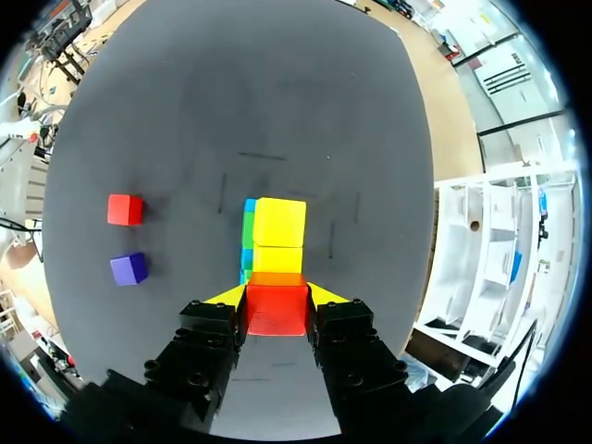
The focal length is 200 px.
Query: Depth reading at point column 352, row 72? Give it in cm. Format: JSON
Result: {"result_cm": 23.8}
Query: Distance of point column 286, row 279 from the lens? Give it in cm. Format: JSON
Result: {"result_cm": 10.2}
Query: Depth to point column 394, row 239, please. Give it in cm. Format: JSON
Result: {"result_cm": 24.8}
Query: Say the depth of point column 320, row 231. Give it in cm. Format: JSON
Result: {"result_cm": 22.2}
